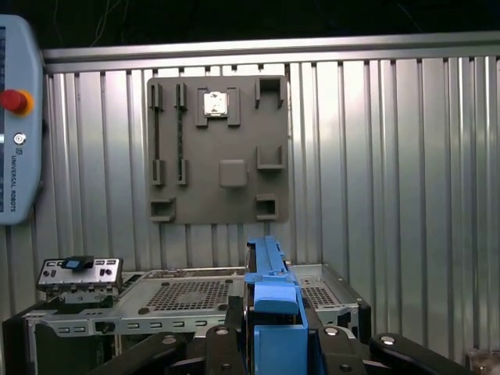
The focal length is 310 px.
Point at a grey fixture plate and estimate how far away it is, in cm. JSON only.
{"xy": [219, 149], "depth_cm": 45.6}
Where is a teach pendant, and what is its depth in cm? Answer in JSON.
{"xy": [16, 118], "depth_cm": 42.9}
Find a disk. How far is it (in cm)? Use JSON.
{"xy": [269, 284], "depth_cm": 13.2}
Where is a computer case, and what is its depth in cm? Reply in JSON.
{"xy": [187, 301], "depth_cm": 33.5}
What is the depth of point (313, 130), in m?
0.467
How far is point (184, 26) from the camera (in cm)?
127.8
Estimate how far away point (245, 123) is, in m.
0.455
